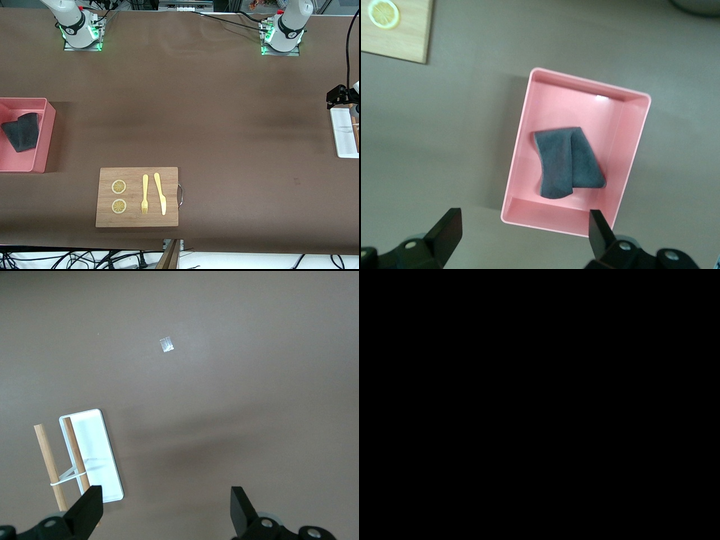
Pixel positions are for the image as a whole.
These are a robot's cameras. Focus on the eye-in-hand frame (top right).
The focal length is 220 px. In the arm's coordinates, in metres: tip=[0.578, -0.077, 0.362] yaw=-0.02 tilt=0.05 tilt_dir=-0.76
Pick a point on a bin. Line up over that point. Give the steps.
Bin: at (546, 210)
Where the gripper would land: (530, 137)
Gap right in the picture ≈ 0.035 m
Gap up in the picture ≈ -0.176 m
Picture right, in the arm's axes = (cos(yaw), sin(yaw)) = (cos(-0.02), sin(-0.02)) = (1.000, -0.020)
Picture up, in the arm's axes = (-sin(yaw), cos(yaw)) = (0.020, 1.000)
Move = gap right × picture right + gap up × picture up = 0.035 × (1.000, -0.020) + (-0.176) × (0.020, 1.000) = (0.031, -0.177) m
Goal = tip + move = (0.578, -0.077) + (0.031, -0.177) = (0.609, -0.254) m
Distance to move = √(0.031² + (-0.177)²) = 0.180 m
Lined up before the move (within 0.02 m)? 0.180 ≥ 0.02, so no
